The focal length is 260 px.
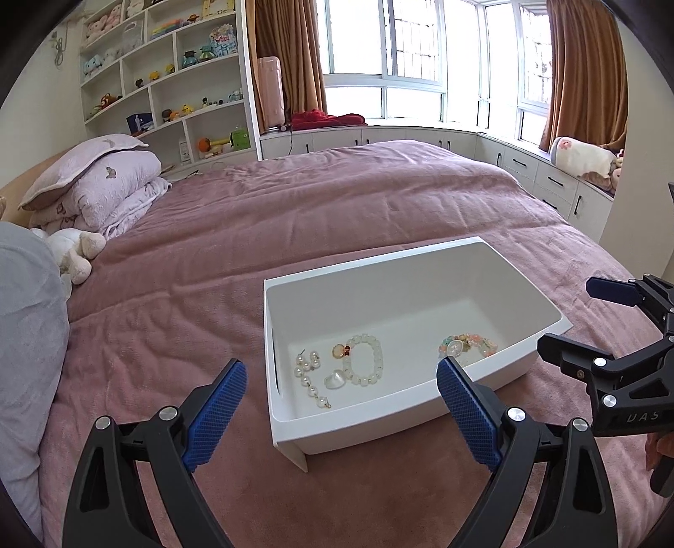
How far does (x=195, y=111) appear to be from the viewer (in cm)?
103.8

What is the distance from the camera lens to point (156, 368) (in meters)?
0.310

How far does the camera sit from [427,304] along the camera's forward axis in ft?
1.135

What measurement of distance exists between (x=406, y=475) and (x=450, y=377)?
0.532 ft

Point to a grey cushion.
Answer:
(25, 329)

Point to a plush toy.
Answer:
(76, 252)

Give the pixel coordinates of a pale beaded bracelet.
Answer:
(365, 366)

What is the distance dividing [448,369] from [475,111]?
3.225 meters

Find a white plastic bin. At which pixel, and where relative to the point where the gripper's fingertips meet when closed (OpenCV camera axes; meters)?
[294, 426], offset (-0.030, 0.054, 0.023)

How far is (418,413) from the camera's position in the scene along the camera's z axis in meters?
0.191

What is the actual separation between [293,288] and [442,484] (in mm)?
256

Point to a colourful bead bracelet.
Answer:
(468, 346)

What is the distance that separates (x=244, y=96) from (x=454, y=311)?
4.667 ft

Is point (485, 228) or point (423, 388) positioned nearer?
point (423, 388)

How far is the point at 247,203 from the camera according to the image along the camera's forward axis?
2.041ft

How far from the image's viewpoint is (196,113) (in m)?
1.001

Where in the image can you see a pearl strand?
(305,381)

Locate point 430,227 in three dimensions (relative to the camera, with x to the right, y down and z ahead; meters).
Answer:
(0.189, -0.133, 0.505)

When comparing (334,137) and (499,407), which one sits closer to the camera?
(499,407)

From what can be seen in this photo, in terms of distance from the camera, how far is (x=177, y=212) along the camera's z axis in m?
0.788

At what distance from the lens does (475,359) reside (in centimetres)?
28.3

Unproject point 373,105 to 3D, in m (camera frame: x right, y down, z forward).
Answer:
(0.310, -1.747, 1.955)

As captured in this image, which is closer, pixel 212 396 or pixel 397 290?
pixel 212 396
